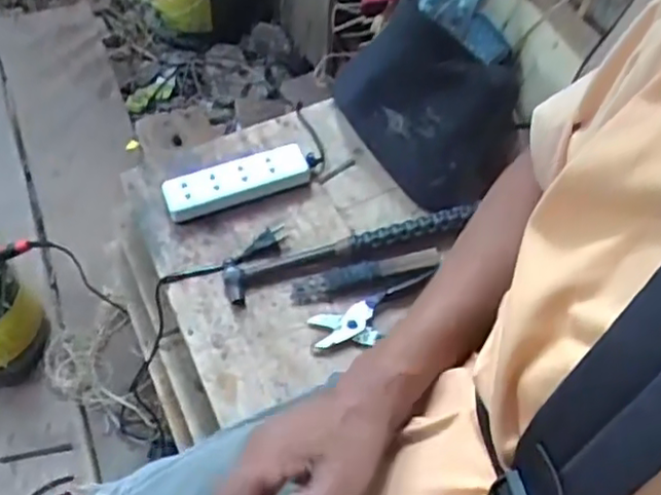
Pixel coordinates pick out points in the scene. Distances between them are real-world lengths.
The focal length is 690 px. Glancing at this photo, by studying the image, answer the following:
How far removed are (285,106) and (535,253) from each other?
1145 millimetres

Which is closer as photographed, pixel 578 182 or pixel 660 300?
pixel 660 300

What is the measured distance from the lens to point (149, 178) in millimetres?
820

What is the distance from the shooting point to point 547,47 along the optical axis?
773mm

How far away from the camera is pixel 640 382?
25.1cm

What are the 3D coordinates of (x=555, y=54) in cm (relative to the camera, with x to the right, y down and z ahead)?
(25.2, -21.6, 77.0)

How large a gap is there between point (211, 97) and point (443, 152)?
947 mm

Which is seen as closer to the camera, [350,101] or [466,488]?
[466,488]

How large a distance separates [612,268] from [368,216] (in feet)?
1.752

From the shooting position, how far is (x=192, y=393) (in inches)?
29.77

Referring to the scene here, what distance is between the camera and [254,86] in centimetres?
157.7

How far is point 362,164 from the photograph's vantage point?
33.78 inches

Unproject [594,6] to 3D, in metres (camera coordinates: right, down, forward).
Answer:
(0.296, -0.270, 0.771)

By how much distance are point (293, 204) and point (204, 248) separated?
11.6 cm

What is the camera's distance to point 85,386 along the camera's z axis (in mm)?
1014

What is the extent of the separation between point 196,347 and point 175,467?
204 mm

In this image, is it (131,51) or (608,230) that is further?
(131,51)

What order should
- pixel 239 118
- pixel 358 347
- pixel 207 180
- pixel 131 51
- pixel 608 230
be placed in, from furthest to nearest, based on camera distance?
pixel 131 51 > pixel 239 118 > pixel 207 180 > pixel 358 347 > pixel 608 230

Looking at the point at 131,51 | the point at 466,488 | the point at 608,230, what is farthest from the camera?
the point at 131,51

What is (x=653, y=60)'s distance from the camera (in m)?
0.304

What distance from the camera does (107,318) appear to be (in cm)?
108.0

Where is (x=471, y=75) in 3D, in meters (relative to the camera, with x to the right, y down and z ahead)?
(0.154, -0.188, 0.755)

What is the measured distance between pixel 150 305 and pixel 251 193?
0.575ft
